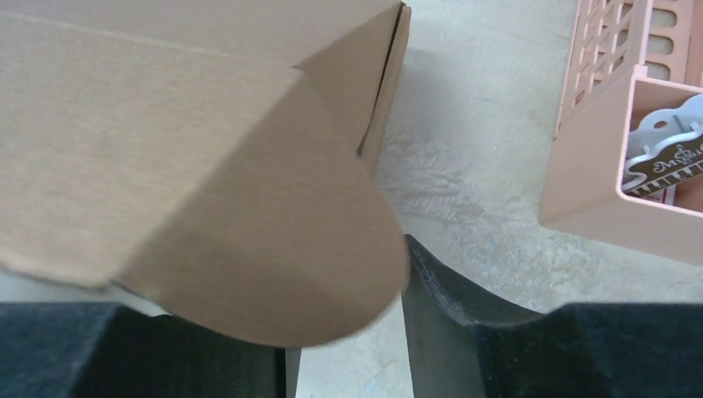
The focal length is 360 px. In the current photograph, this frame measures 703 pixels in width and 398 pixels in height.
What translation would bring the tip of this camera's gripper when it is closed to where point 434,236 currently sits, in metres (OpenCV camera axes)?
(0.055, 0.007, 0.103)

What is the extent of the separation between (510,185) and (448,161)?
1.83 inches

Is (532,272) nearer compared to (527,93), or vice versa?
(532,272)

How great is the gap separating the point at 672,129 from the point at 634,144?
0.02 metres

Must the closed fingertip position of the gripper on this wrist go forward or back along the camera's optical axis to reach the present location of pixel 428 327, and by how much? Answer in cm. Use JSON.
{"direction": "back", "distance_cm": 6.7}

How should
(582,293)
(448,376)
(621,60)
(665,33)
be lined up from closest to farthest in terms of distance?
(448,376), (621,60), (582,293), (665,33)

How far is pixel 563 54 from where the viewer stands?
275 millimetres

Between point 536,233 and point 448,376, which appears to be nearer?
point 448,376

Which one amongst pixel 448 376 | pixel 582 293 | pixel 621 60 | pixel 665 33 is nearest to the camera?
pixel 448 376

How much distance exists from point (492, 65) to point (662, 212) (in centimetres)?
16.3

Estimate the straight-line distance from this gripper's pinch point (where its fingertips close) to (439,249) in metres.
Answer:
0.12

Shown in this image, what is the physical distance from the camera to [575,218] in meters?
0.21

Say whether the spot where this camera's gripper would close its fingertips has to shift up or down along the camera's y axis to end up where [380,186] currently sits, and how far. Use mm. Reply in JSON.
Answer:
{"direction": "up", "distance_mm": 29}

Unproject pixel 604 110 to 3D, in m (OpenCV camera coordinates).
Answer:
(0.134, -0.051, 0.194)

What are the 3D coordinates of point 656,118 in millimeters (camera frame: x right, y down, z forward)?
(152, -44, 182)

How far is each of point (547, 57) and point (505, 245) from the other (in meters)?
0.15

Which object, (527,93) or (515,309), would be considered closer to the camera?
(515,309)

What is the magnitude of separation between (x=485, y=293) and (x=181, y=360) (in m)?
0.07

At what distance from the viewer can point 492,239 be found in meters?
0.25

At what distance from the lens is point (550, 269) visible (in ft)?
0.80

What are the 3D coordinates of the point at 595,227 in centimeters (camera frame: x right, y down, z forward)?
(14.4, 1.4, 21.7)

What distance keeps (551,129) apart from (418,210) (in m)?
0.12

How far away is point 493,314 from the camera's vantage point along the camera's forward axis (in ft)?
0.23

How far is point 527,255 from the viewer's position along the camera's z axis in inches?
9.67

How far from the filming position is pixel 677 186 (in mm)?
234

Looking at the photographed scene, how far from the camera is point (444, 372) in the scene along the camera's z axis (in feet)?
0.22

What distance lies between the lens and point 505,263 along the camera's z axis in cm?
24.6
